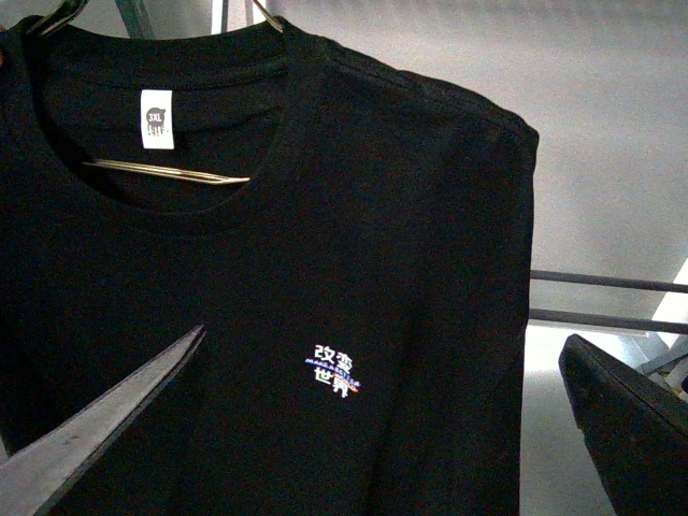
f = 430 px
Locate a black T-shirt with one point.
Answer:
(323, 247)
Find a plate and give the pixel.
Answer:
No plate visible.
